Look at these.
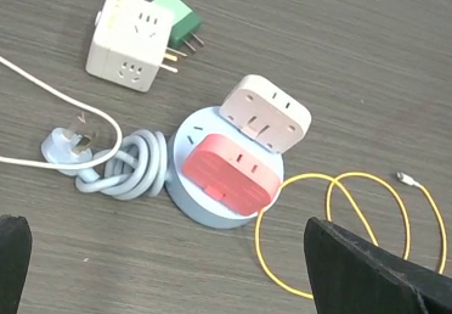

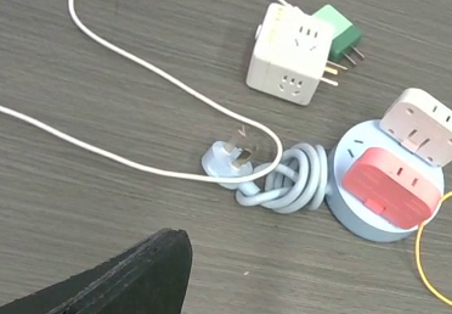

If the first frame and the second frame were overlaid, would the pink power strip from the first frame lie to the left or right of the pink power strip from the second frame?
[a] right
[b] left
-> [b]
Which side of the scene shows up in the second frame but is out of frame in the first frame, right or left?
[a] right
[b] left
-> [b]
